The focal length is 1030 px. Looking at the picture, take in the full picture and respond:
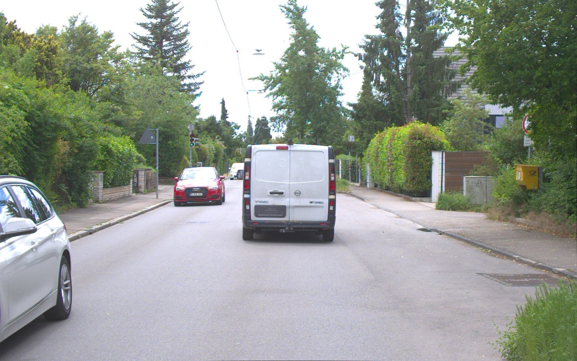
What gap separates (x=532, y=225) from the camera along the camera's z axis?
948 inches

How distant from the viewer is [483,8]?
77.0 feet

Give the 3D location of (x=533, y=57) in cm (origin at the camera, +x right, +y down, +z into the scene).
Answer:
(520, -248, 2165)

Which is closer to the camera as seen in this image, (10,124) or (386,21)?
(10,124)

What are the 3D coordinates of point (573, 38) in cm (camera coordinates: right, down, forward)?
(561, -268, 2014)

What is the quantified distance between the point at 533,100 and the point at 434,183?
19.3m

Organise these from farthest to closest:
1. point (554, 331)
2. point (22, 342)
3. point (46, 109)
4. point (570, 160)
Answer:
point (46, 109), point (570, 160), point (22, 342), point (554, 331)

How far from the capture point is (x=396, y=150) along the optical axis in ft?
155

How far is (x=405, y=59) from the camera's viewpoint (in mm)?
62872

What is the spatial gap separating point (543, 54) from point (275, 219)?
6.61 metres

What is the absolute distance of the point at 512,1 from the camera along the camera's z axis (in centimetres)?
2310

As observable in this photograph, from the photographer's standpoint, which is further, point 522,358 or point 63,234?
point 63,234

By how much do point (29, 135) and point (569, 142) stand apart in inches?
502

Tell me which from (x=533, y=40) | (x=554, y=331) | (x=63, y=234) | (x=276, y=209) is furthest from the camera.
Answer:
(x=533, y=40)

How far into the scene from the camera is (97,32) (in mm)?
53957

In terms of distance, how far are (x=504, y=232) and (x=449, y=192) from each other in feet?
60.0

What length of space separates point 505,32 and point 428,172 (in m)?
19.3

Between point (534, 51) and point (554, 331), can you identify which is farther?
point (534, 51)

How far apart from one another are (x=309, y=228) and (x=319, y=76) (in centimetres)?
3941

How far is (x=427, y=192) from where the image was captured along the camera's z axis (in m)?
42.0

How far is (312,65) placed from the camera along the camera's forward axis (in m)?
57.3

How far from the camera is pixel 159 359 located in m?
8.15

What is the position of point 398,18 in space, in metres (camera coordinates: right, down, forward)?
(6.94, -9.81, 64.11)
